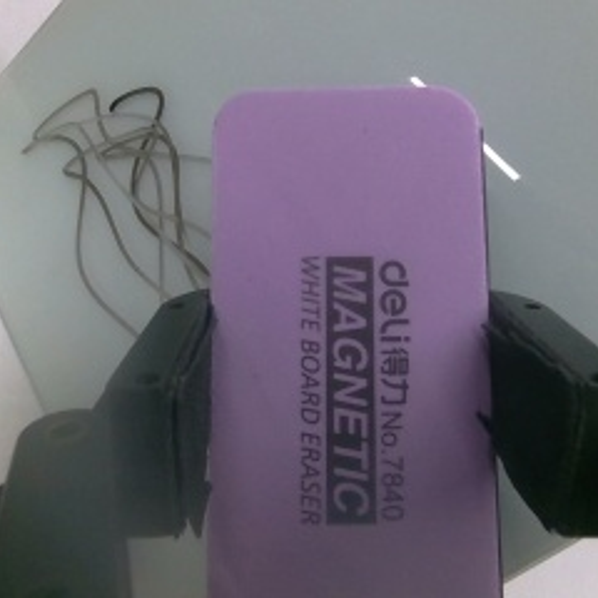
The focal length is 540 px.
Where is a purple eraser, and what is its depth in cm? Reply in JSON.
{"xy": [355, 467], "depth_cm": 8.0}
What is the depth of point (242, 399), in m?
0.08
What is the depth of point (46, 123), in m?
0.18
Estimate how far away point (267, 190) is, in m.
0.09
